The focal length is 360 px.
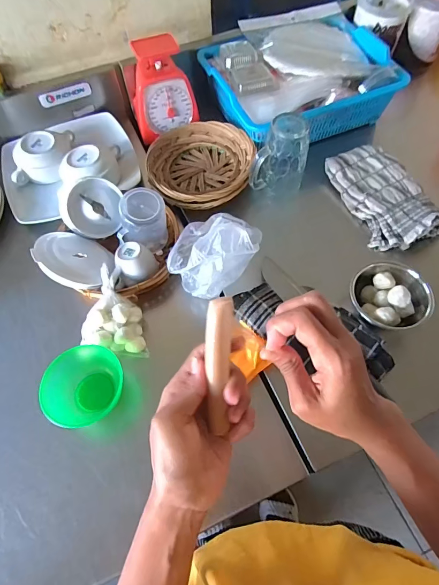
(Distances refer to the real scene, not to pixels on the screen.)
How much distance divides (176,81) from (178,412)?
0.64 meters

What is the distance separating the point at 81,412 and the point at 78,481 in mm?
82

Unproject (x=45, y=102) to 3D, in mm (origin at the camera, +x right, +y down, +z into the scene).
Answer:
(-339, -372, 694)

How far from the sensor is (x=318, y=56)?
71.1 centimetres

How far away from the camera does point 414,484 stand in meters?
0.27

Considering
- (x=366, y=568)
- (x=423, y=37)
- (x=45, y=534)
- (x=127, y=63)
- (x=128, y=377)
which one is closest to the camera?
(x=366, y=568)

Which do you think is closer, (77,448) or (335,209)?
(77,448)

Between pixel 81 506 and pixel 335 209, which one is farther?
pixel 335 209

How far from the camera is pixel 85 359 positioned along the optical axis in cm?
49.9

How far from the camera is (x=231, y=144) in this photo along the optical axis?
68.5 cm

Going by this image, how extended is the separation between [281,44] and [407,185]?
1.236 feet

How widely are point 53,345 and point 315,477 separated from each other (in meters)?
0.98

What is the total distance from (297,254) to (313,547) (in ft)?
1.36

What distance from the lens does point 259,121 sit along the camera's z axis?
2.063 ft

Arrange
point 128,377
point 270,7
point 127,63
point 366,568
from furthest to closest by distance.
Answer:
point 270,7, point 127,63, point 128,377, point 366,568

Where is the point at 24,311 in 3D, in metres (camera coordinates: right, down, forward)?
(-0.309, 0.030, 0.563)

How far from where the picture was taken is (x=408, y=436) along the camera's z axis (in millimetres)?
280

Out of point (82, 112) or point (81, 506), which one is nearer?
point (81, 506)

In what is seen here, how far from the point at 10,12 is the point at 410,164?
1.06 metres

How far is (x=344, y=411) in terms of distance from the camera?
0.824 ft

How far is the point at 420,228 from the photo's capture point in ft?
1.88

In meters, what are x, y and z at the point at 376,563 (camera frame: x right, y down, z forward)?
(0.106, 0.184, 0.240)

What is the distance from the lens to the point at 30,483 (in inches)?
17.60
